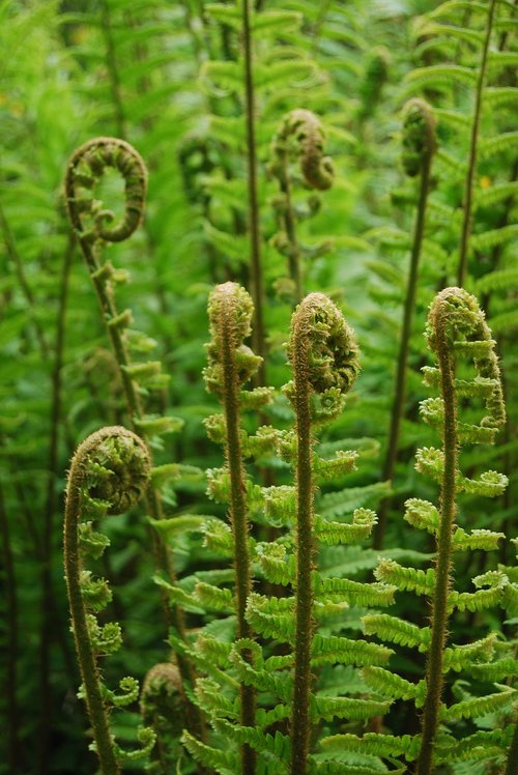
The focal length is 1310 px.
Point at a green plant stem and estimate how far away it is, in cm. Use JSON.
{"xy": [236, 512], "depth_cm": 73.1}
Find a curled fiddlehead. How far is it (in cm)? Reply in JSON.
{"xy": [441, 412], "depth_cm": 70.6}
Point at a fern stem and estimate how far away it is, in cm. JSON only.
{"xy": [123, 357], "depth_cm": 85.0}
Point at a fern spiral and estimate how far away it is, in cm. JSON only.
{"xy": [89, 500], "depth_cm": 71.5}
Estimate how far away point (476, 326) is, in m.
0.674
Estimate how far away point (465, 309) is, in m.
0.667
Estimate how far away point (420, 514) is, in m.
0.708
